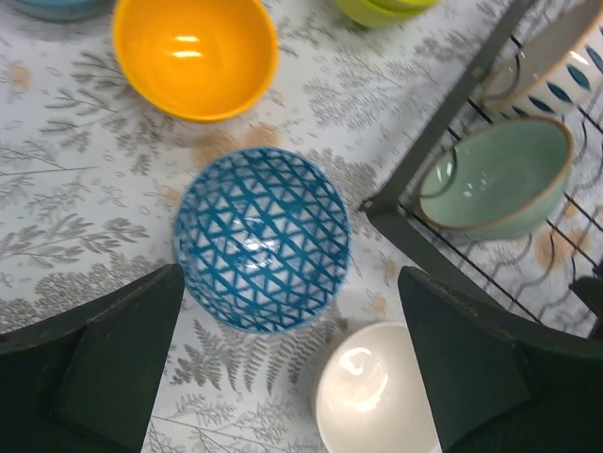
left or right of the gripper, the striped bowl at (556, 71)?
right
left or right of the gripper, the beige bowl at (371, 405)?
right
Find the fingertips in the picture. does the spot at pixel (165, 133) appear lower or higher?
higher
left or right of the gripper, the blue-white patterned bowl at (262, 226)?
left
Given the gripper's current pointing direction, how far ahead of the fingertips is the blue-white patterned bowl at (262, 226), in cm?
9.9 cm
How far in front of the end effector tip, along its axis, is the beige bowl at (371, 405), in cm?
1.0 cm
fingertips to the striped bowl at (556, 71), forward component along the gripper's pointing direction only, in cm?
19.1 cm
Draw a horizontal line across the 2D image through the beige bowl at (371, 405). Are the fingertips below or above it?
above
